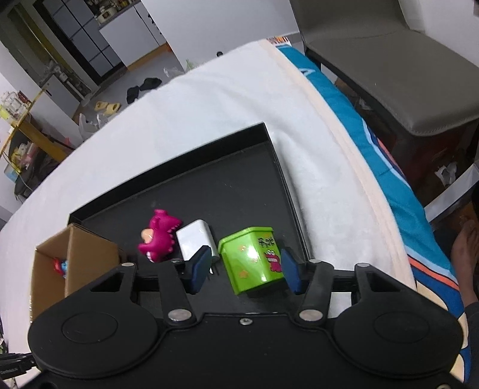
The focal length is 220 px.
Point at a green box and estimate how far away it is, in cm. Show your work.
Pixel: (251, 258)
Edges: (241, 229), (262, 286)
Apparent size = sqrt((262 - 241)**2 + (286 - 229)**2) = 61 px
Actual size ~ 4.9 cm
Distance = focal length * actual size / apparent size = 220 * 4.9 / 61 = 17.7 cm
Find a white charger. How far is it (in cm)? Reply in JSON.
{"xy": [196, 239], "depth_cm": 23.0}
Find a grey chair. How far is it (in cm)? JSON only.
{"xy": [389, 71], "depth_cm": 31.1}
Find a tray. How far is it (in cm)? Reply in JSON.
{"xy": [209, 182], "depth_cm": 27.9}
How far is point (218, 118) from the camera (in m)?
0.343
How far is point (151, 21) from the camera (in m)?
1.588
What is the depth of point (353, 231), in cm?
18.7
